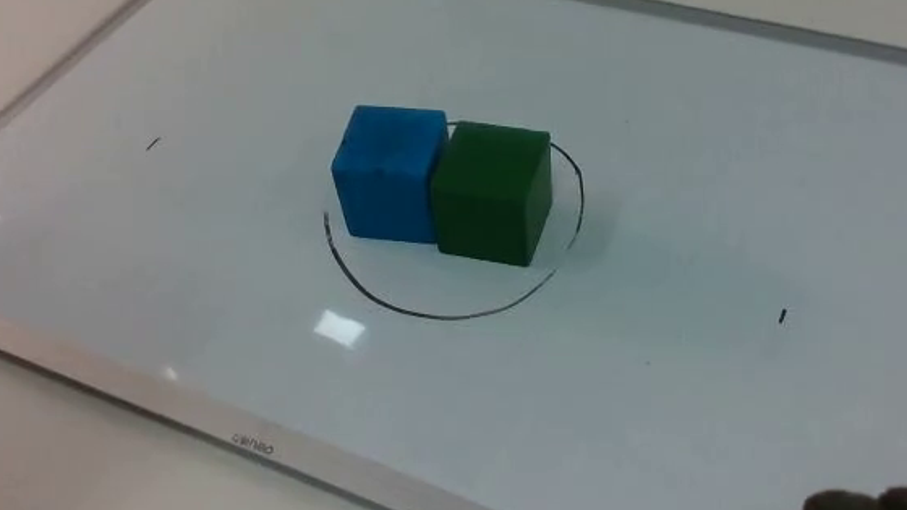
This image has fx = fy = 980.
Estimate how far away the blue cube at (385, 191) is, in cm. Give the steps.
Real span ≈ 6.8 cm
Endpoints: (381, 239), (393, 108)
Span in the image = sqrt((393 - 381)^2 + (239 - 108)^2) = 132 px
Distance = focal length * real span / span in the image = 980 * 6.8 / 132 = 50.5 cm
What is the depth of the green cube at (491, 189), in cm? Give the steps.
Real span ≈ 6.7 cm
Endpoints: (482, 258), (500, 126)
Span in the image = sqrt((500 - 482)^2 + (258 - 126)^2) = 133 px
Distance = focal length * real span / span in the image = 980 * 6.7 / 133 = 49.4 cm
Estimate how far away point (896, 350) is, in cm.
45.1
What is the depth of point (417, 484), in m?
0.422
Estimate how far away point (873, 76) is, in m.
0.581
